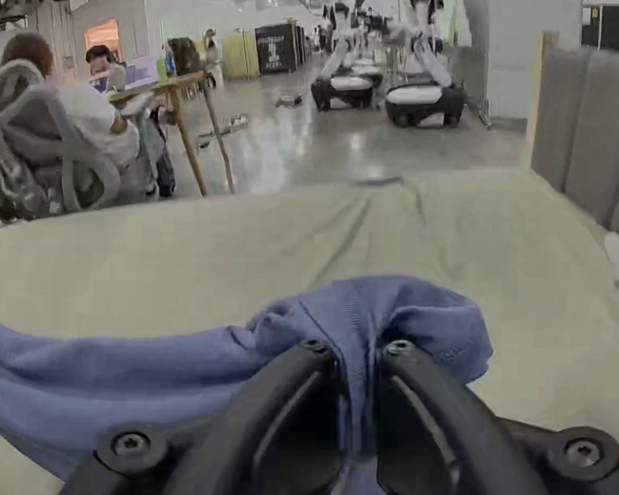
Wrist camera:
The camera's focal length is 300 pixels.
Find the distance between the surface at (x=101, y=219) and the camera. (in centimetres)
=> About 76.5 cm from the camera.
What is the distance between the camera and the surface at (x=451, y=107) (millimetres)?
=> That's 2134 mm.
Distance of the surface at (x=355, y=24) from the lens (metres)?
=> That's 2.536 m.
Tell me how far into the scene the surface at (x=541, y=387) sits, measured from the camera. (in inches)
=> 10.2 in from the camera.
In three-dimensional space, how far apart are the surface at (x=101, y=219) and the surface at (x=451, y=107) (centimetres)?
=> Close to 249.8 cm.
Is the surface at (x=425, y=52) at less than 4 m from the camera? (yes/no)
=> yes
